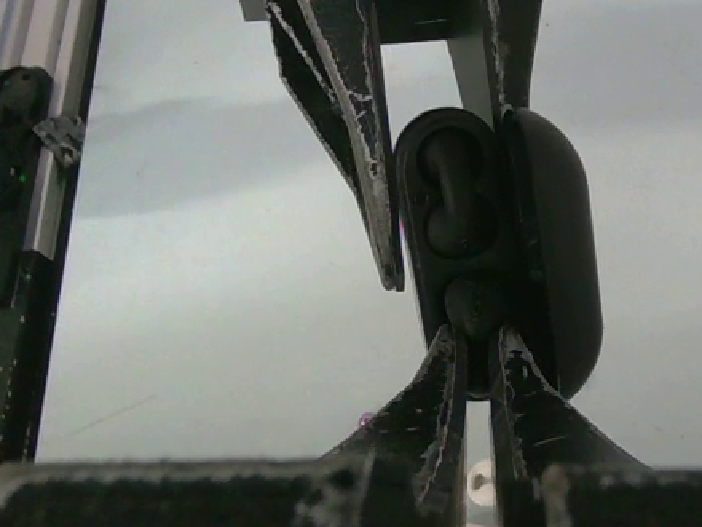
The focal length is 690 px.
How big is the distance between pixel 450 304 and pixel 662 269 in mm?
342

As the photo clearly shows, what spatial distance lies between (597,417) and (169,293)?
0.299 metres

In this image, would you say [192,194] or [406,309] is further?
[192,194]

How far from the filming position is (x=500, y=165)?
0.143 m

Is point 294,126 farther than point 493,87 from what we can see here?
Yes

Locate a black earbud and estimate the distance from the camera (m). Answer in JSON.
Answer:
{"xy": [474, 302], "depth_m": 0.143}

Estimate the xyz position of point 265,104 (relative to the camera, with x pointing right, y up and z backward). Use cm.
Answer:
(-6.3, 12.3, -55.2)

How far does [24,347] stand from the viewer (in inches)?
19.97

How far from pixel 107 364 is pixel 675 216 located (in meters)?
0.396

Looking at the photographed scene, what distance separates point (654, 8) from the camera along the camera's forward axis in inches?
20.39

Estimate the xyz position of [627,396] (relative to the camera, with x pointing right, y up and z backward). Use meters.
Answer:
(0.172, -0.084, -0.406)

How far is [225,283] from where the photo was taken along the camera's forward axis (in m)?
0.496

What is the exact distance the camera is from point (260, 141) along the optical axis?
0.538 metres

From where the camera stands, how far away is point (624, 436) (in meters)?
0.397

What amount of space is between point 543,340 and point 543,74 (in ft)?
1.389

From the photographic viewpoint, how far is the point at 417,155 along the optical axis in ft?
0.479

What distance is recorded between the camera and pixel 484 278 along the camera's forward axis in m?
0.145

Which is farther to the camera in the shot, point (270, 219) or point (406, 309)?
point (270, 219)
